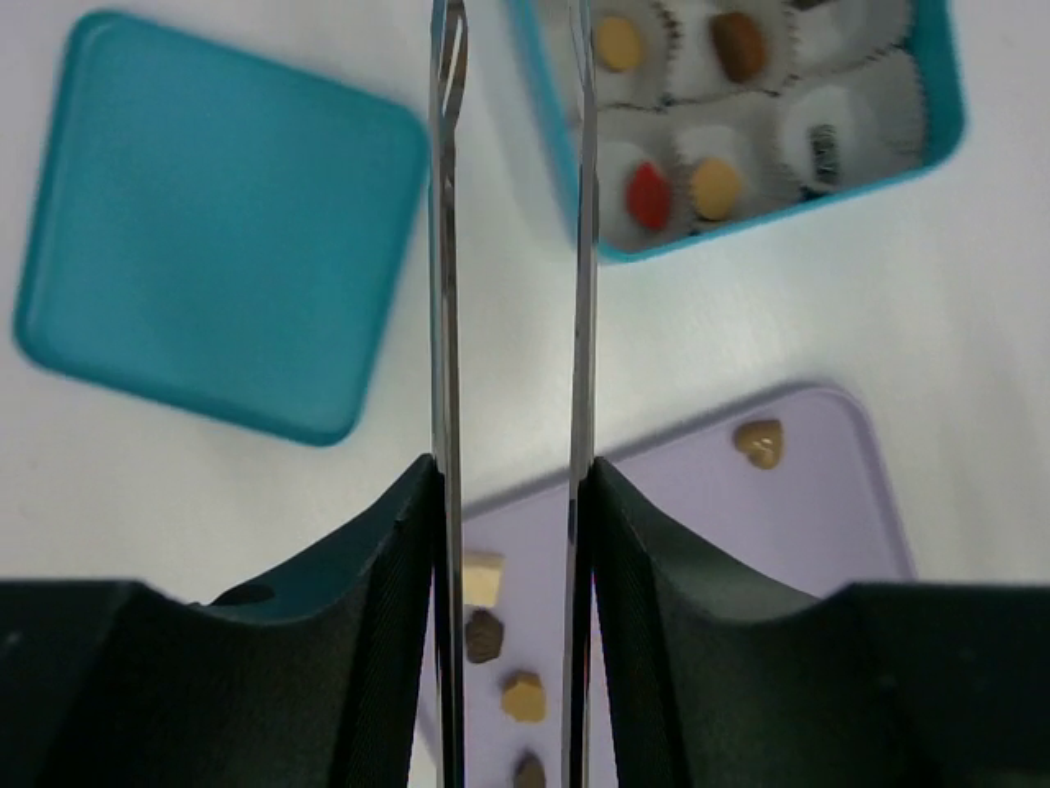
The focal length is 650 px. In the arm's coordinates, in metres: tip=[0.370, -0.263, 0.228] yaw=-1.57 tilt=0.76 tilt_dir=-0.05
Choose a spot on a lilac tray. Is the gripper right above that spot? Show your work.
Lilac tray: at (814, 524)
Spot straight below the gripper: (499, 387)
Error right in the picture ≈ 0.184 m
Error up in the picture ≈ -0.083 m
Picture right, in the arm's axes = (cos(yaw), sin(yaw)) = (cos(-1.57), sin(-1.57)) = (0.001, -1.000)
Picture up, in the arm's axes = (-sin(yaw), cos(yaw)) = (1.000, 0.001)
Move = error right · picture right + error up · picture up = 0.184 · (0.001, -1.000) + (-0.083) · (1.000, 0.001) = (-0.083, -0.184) m
New position = tip + move = (0.370, -0.263) + (-0.083, -0.184) = (0.287, -0.447) m
Length of the move = √((-0.083)² + (-0.184)²) = 0.202 m
Lined up (within 0.02 m)? 0.202 ≥ 0.02, so no
